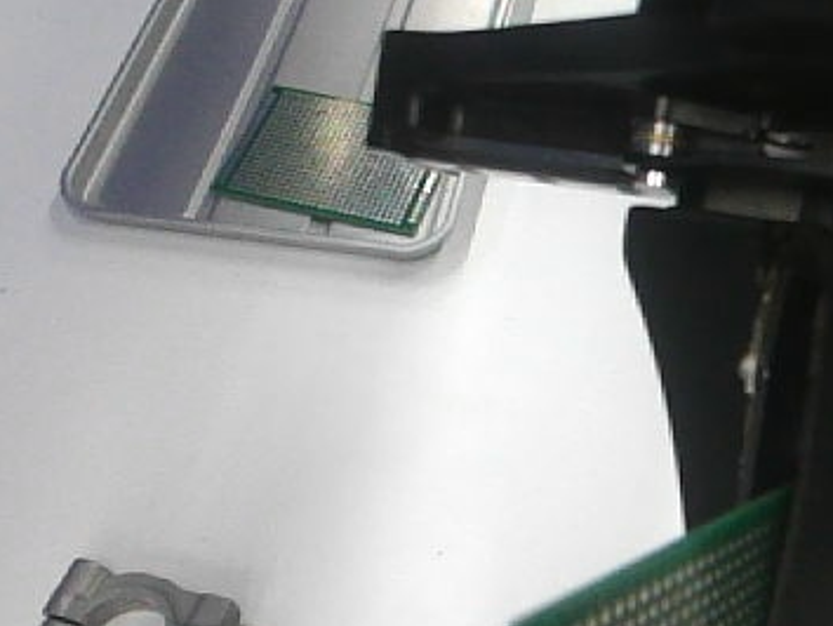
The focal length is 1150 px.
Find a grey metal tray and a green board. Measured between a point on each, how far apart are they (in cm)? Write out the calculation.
Grey metal tray: pixel (267, 3), depth ≈ 48.9 cm
Green board: pixel (304, 158), depth ≈ 44.0 cm
Offset across the image ≈ 8.1 cm
Depth offset = 48.9 - 44.0 = 4.9 cm
Distance = √(offset across the image² + depth offset²) = √(8.1² + 4.9²) = 9.5 cm
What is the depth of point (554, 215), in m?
0.429
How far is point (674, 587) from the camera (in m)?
0.132
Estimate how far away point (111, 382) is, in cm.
38.7
